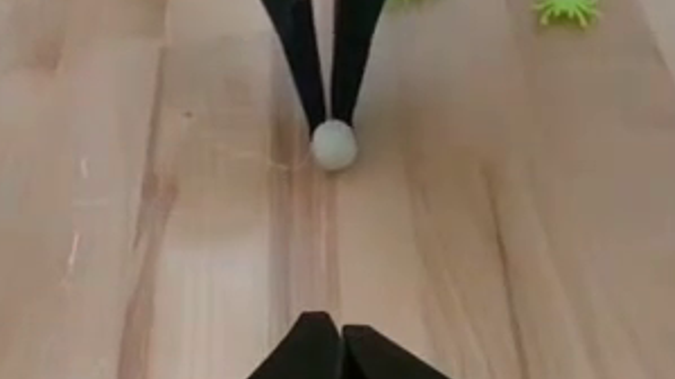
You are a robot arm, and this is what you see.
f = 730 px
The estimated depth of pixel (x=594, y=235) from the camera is 23.1 centimetres.
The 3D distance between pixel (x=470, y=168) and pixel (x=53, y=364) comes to 15.1 centimetres.
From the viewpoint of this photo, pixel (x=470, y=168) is 25.2 centimetres away.
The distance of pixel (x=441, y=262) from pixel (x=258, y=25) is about 13.8 centimetres.
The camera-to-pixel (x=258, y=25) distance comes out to 31.0 centimetres.
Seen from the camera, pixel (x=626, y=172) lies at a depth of 24.4 centimetres.
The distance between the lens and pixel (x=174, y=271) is 23.7 centimetres.
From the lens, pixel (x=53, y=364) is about 22.0 centimetres away.
